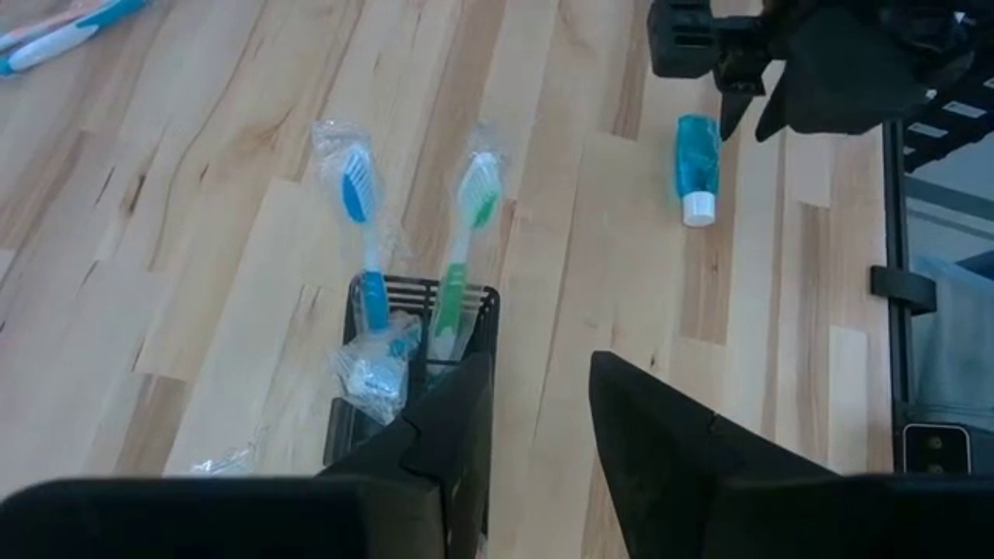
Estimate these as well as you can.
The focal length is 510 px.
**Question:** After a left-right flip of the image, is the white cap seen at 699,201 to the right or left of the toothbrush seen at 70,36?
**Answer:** left

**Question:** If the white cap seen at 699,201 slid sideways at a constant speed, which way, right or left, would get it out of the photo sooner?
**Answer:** right

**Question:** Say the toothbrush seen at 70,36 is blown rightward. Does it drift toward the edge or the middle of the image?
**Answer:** the middle

